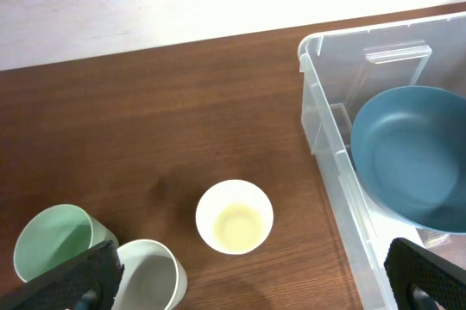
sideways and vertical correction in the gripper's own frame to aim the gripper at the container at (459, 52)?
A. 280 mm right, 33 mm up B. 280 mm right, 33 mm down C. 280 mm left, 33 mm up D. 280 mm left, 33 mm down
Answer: A
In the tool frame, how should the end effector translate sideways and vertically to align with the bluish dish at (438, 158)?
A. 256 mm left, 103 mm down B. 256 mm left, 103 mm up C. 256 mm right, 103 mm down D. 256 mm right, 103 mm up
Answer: C
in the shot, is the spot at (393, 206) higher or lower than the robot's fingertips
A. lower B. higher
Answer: B
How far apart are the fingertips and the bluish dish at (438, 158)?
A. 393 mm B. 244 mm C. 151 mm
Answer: A
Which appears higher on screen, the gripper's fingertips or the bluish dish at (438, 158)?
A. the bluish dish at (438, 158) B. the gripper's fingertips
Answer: A
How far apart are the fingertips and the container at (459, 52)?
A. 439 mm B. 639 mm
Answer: A
